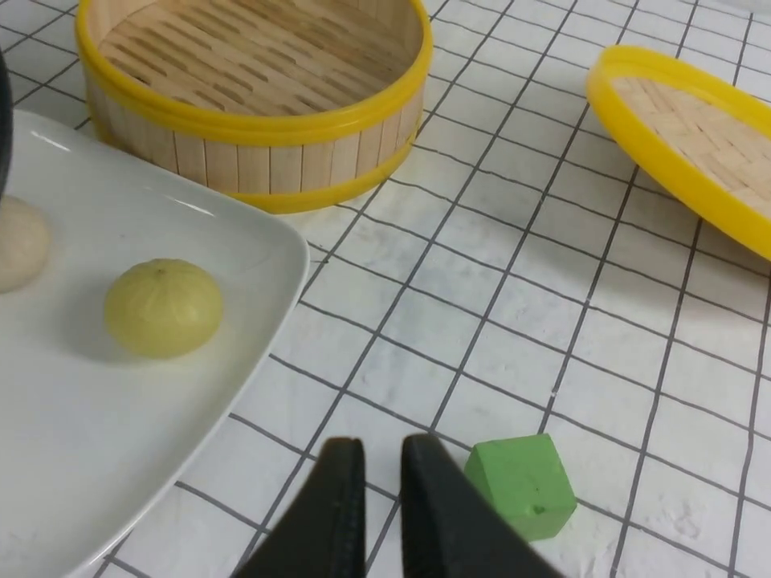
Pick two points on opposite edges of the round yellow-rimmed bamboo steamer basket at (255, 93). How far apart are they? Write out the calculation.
True span ≈ 20.5 cm
Opposite edges: (89, 106), (422, 106)
Span in pixels = 422 − 89 = 333 px
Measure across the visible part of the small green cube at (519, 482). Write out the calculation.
True span ≈ 4.7 cm
Opposite edges: (502, 440), (542, 539)
Span in pixels = √((542 − 502)² + (539 − 440)²) = 107 px
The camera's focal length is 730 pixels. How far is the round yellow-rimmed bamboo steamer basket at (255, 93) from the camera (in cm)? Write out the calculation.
Depth = focal length × true span ÷ span in pixels = 730 × 20.5 ÷ 333 = 44.9 cm
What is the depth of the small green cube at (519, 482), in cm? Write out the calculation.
Depth = focal length × true span ÷ span in pixels = 730 × 4.7 ÷ 107 = 32.1 cm
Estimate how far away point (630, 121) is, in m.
0.402
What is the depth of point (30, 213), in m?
0.374
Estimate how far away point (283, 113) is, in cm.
45.4
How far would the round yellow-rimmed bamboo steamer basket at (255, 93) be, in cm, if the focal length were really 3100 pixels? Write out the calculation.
Depth = focal length × true span ÷ span in pixels = 3100 × 20.5 ÷ 333 = 190.8 cm
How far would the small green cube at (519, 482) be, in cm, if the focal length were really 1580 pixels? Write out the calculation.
Depth = focal length × true span ÷ span in pixels = 1580 × 4.7 ÷ 107 = 69.4 cm
